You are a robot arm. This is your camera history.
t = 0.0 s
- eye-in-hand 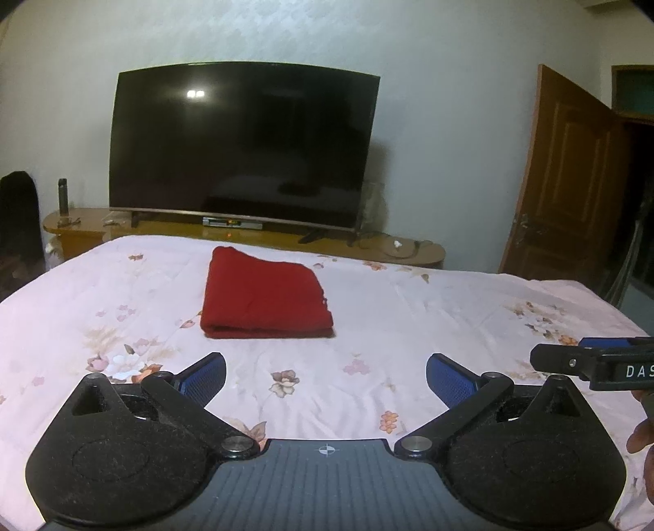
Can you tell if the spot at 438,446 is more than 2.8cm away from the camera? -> Yes.
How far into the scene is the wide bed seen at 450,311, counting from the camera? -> Looks like 73.2cm.
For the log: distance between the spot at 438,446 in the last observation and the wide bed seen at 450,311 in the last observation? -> Around 73.5cm.
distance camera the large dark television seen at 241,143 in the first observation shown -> Estimated at 112.7cm.
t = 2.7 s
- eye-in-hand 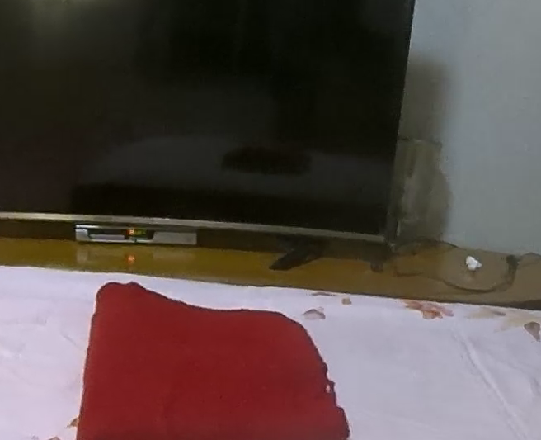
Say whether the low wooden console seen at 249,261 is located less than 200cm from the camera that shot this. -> Yes.
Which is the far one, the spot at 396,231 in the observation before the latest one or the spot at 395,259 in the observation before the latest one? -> It would be the spot at 396,231 in the observation before the latest one.
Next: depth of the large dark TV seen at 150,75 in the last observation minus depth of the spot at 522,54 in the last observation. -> Just about -21.4cm.
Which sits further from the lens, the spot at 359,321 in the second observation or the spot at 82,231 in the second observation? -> The spot at 82,231 in the second observation.
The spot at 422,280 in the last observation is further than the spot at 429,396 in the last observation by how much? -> The spot at 422,280 in the last observation sits 62.5cm further back.
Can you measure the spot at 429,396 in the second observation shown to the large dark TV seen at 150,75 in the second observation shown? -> Best guess: 88.5cm.
